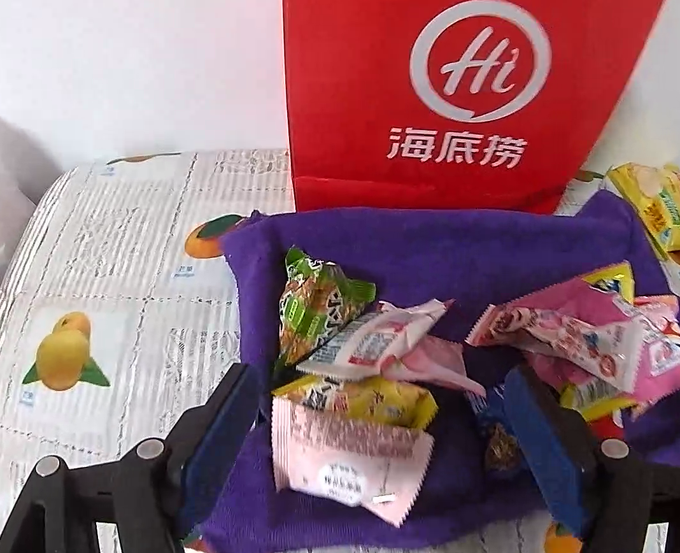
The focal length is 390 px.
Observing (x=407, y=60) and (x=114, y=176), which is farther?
(x=114, y=176)

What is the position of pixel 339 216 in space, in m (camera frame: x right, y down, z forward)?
(0.000, -0.042, 0.274)

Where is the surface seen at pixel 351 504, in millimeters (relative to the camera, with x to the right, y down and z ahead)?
(3, 111, 168)

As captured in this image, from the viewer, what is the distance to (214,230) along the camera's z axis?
31.3 centimetres

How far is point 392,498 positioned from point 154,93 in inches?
14.89

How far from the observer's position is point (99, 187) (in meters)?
0.338

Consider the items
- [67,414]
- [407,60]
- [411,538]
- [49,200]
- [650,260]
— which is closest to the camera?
[411,538]

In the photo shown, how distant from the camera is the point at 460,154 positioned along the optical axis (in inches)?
9.77

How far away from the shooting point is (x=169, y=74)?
30.4 centimetres

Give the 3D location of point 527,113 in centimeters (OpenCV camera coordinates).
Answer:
(11.8, -10.5, 21.4)

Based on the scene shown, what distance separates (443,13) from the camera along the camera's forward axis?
0.164 meters

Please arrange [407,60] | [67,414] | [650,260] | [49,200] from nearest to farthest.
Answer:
[407,60] → [67,414] → [650,260] → [49,200]

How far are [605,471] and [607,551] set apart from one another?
0.071ft

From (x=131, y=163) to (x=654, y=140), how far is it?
24.08 inches

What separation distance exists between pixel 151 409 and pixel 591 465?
0.798 feet

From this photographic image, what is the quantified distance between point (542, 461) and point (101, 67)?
1.388ft

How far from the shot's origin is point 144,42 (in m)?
0.273

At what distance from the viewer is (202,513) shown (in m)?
0.070

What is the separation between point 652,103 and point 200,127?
500mm

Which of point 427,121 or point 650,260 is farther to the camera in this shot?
point 650,260

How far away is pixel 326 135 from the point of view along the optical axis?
24.1 cm

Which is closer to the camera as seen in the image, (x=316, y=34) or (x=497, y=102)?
(x=316, y=34)

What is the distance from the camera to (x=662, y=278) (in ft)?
0.827
